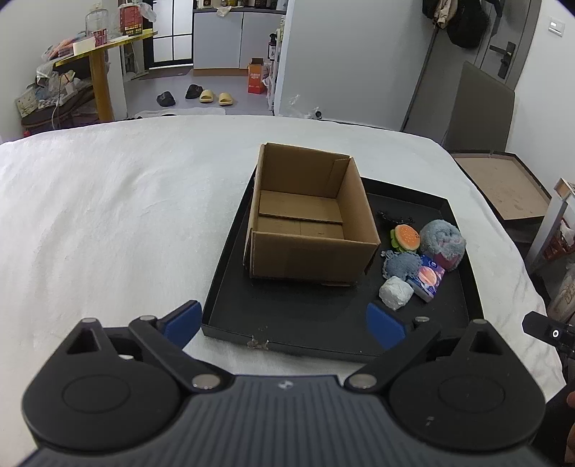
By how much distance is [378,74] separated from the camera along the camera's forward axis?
131.4cm

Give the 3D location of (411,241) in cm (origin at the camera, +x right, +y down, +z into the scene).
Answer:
(19.4, 0.5, 37.3)

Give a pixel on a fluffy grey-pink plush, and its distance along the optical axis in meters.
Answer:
(443, 243), 0.362 meters

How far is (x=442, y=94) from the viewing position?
1149mm

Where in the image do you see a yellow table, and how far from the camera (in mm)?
(97, 61), 682 mm

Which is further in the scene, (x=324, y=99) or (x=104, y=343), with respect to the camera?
(x=324, y=99)

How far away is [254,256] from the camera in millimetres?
286

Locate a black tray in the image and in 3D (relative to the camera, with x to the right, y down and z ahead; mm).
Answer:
(323, 316), at (49, 95, 310)

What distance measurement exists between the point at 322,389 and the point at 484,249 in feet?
1.746

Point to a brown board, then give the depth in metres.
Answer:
(503,187), 0.613 metres

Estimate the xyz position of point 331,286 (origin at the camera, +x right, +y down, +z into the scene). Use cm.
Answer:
(6.1, 6.3, 33.8)

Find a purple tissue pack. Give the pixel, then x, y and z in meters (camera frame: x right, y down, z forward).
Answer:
[428, 278], at (0.208, 0.059, 0.340)

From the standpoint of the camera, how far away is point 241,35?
6.190 ft

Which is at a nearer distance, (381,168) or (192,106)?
(381,168)

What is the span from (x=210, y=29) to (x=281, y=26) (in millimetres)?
993

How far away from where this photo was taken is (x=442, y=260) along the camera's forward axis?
1.163 ft

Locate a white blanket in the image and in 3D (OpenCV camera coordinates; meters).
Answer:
[126, 216], at (-0.260, -0.036, 0.387)

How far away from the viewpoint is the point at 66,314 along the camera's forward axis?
0.843 ft

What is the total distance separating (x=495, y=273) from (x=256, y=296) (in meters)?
0.436

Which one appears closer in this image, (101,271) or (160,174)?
(101,271)

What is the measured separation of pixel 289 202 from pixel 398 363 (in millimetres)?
371

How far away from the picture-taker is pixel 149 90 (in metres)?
1.878

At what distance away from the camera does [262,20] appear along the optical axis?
1.788m
